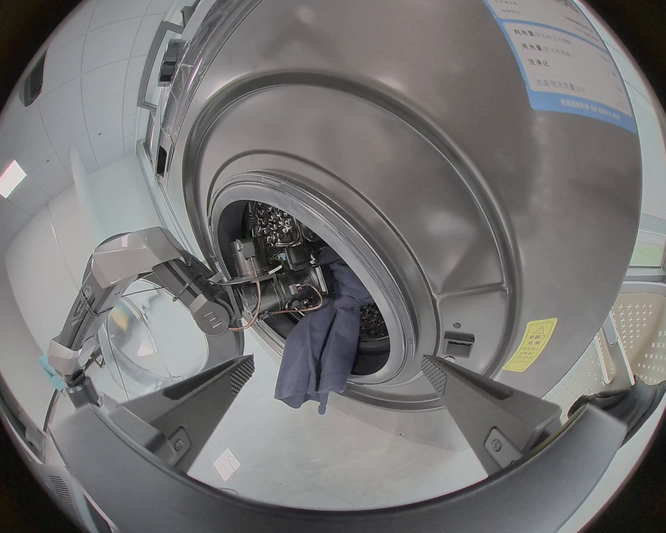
Question: Judging by depth only, is the spot at pixel <412, 327> nearer to the viewer than the spot at pixel <403, 361>? Return a boolean.
Answer: True

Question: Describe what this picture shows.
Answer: A fisheye view past two dark gripper jaws shows a robotic arm reaching into the round opening of a silver-grey washing machine, with a dark blue cloth hanging out of it.

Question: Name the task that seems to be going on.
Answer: Moving laundry at a washing machine

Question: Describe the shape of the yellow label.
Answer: The yellow label is roughly rectangular, though it looks slanted in this view.

